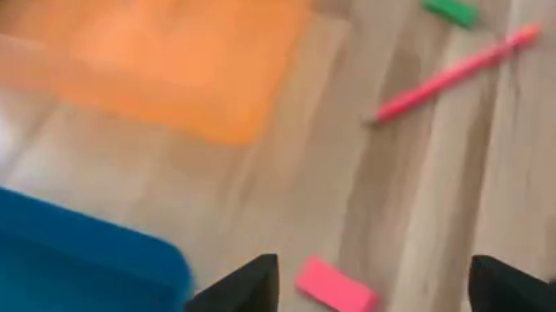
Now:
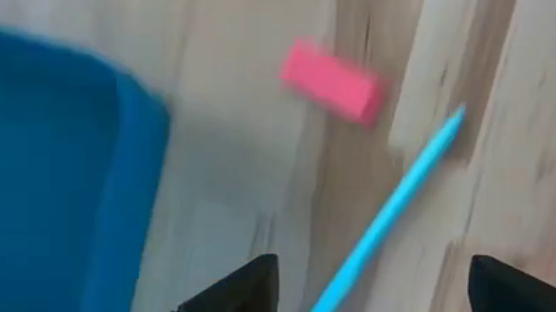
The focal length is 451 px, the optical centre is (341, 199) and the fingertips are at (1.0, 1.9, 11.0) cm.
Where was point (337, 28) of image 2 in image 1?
[343, 251]
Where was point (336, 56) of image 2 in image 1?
[341, 272]
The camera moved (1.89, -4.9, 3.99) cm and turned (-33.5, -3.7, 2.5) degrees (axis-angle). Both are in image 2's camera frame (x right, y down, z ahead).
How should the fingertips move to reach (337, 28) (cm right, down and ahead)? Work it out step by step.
In image 1: (343, 251)
Lens distortion: small
Without the rotation = (343, 251) rotated by (33.5, 3.7, -2.5) degrees = (371, -31)
Disparity in y = -31 − 28 = -59 px
Pixels from centre = -31 − 199 = -230 px
Depth = (focal length × move down − pixels from centre × move ahead) ÷ disparity = (451 × (-4.9) − (-230) × 3.99) ÷ (-59) = (-2209.9 − (-917.7)) ÷ (-59) = -1292.2 ÷ (-59) = 21.9 cm
Right of the camera = (x − centre x) × depth ÷ focal length = (337 − 341) × 21.9 ÷ 451 = -0.2 cm
Down from the camera = (y − centre y) × depth ÷ focal length = (28 − 199) × 21.9 ÷ 451 = -8.3 cm
Offset = (right, down, depth) − fingertips = (-0.2, -8.3, 21.9) − (1.0, 1.9, 11.0) = (-1.2, -10.2, 10.9) cm
Is that point where the fingertips would close? no
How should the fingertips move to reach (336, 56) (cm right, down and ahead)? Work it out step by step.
In image 1: (341, 272)
Lens distortion: small
Without the rotation = (341, 272) rotated by (33.5, 3.7, -2.5) degrees = (369, -6)
Disparity in y = -6 − 56 = -62 px
Pixels from centre = -6 − 199 = -205 px
Depth = (focal length × move down − pixels from centre × move ahead) ÷ disparity = (451 × (-4.9) − (-205) × 3.99) ÷ (-62) = (-2209.9 − (-817.95)) ÷ (-62) = -1391.95 ÷ (-62) = 22.5 cm
Right of the camera = (x − centre x) × depth ÷ focal length = (336 − 341) × 22.5 ÷ 451 = -0.2 cm
Down from the camera = (y − centre y) × depth ÷ focal length = (56 − 199) × 22.5 ÷ 451 = -7.1 cm
Offset = (right, down, depth) − fingertips = (-0.2, -7.1, 22.5) − (1.0, 1.9, 11.0) = (-1.2, -9.0, 11.5) cm
Is that point where the fingertips would close? no
